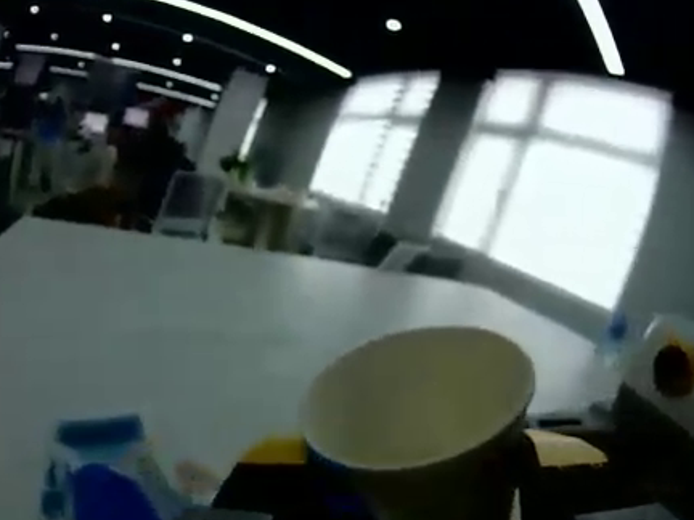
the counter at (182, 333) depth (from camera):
0.5 metres
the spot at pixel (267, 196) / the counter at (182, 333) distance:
3.0 metres
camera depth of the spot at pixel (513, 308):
1.6 metres
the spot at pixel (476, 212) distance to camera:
2.7 metres
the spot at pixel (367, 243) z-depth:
2.7 metres
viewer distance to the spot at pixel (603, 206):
1.8 metres
